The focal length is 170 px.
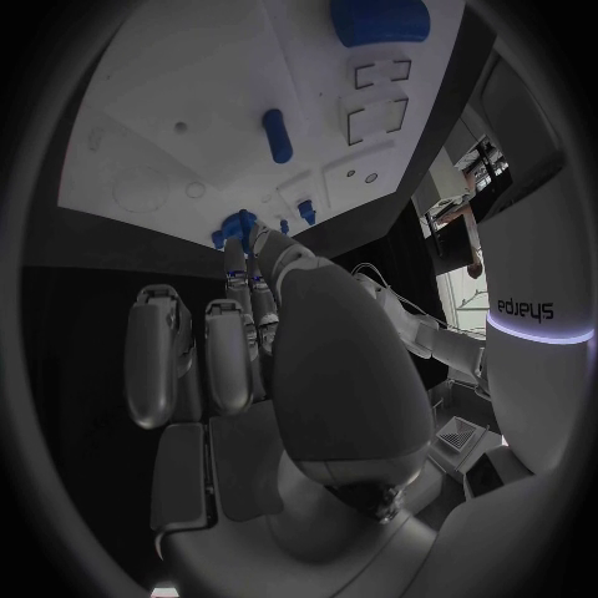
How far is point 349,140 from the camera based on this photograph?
0.139 metres

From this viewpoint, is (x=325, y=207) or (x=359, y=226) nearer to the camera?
(x=325, y=207)

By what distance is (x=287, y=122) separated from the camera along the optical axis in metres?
0.114

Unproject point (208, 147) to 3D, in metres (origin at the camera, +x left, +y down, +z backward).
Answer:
(0.073, -0.102, -0.109)

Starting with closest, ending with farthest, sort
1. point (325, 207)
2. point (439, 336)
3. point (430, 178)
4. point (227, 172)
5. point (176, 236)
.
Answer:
point (227, 172)
point (176, 236)
point (325, 207)
point (439, 336)
point (430, 178)

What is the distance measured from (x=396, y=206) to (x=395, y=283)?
3.429ft

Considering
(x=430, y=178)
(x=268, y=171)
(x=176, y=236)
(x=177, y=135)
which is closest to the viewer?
(x=177, y=135)

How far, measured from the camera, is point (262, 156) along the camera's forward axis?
14.2cm

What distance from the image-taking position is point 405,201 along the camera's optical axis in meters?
0.380

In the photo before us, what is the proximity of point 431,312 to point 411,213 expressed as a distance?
710 mm

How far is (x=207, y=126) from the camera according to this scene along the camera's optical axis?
9.1cm

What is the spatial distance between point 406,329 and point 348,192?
1.340 feet

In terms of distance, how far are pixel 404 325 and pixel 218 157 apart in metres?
0.571

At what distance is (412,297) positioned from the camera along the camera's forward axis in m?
1.231

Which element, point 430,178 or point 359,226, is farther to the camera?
point 430,178

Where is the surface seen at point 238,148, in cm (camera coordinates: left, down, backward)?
(5.1, -10.8, -12.3)

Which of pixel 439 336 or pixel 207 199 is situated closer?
pixel 207 199

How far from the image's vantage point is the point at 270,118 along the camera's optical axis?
101mm

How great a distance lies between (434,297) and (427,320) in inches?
41.16

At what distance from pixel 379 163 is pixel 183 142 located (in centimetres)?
25.2

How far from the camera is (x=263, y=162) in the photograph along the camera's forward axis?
0.526 ft

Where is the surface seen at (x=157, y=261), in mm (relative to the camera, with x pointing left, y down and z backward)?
(253, -55, -245)

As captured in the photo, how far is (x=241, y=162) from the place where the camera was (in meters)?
0.140
